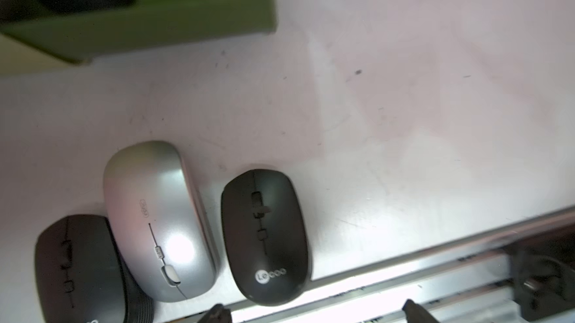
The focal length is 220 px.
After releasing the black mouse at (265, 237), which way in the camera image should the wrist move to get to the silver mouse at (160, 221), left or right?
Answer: Left.
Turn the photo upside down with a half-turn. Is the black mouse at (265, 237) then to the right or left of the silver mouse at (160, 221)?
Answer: Left.
